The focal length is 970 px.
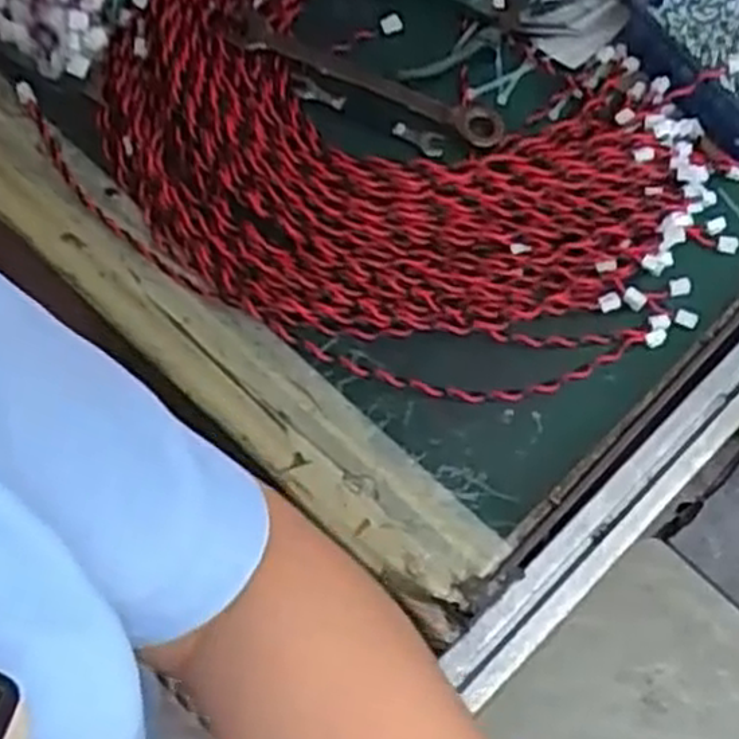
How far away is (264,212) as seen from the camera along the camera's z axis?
69.3 centimetres

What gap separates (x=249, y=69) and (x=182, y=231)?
0.472 feet

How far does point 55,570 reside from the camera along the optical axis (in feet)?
0.821

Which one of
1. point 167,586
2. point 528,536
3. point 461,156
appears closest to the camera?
point 167,586

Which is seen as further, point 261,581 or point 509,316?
point 509,316

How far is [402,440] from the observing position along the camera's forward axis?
64.7 centimetres

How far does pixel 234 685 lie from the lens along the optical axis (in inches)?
12.60

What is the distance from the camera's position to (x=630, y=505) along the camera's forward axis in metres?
0.643

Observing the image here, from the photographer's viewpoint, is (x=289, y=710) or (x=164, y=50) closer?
(x=289, y=710)

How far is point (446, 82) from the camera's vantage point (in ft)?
2.448

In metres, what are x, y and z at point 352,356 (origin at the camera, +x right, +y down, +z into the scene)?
(-0.011, -0.008, 0.665)

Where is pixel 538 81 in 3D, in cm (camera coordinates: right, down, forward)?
(13.1, -22.2, 76.2)

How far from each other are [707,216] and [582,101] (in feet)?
0.437

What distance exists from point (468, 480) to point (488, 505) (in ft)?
0.071

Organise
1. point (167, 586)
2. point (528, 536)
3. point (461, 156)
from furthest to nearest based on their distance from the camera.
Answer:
point (461, 156) > point (528, 536) > point (167, 586)

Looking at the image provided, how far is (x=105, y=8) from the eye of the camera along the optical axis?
75.6 cm

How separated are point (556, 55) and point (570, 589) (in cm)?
41.5

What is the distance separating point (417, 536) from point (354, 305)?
0.163 m

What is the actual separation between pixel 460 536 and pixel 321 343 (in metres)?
0.162

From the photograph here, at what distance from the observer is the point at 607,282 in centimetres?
67.5

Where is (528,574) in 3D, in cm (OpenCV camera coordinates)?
(10.5, 13.5, 62.8)

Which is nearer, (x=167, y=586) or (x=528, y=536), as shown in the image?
(x=167, y=586)

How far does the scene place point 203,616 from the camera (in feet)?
1.037
